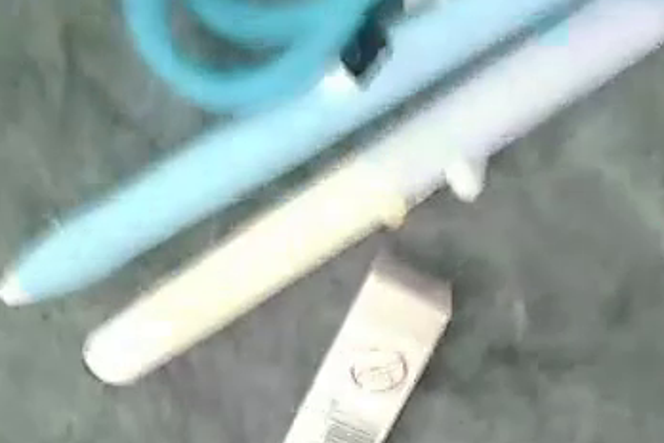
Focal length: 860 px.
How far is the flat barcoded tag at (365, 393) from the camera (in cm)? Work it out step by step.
Physical size ≈ 1.7 cm
Endpoints: (319, 370), (399, 411)
Size in the image = √((399 − 319)² + (411 − 370)²) = 90 px
Depth = focal length × physical size ÷ size in the image = 860 × 1.7 ÷ 90 = 16.2 cm
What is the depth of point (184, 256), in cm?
16.3
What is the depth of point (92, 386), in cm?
17.4
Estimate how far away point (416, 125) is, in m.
0.15
